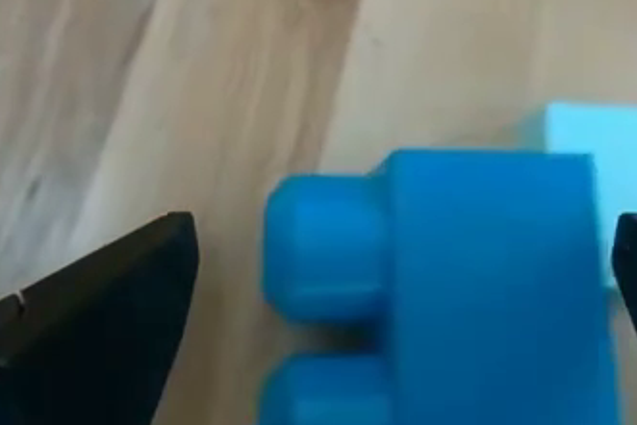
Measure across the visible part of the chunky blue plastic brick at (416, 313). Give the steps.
True size ≈ 5.6 cm
Edge pixels: (281, 313), (609, 313)
Apparent size = 609 − 281 = 328 px
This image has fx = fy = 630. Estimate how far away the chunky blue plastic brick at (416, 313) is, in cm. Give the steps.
Distance = focal length × true size / apparent size = 630 × 5.6 / 328 = 10.8 cm
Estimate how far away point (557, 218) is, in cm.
11.1
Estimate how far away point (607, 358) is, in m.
0.106
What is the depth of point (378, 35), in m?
0.147
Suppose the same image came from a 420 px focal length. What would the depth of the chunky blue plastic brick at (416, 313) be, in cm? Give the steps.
Distance = focal length × true size / apparent size = 420 × 5.6 / 328 = 7.2 cm
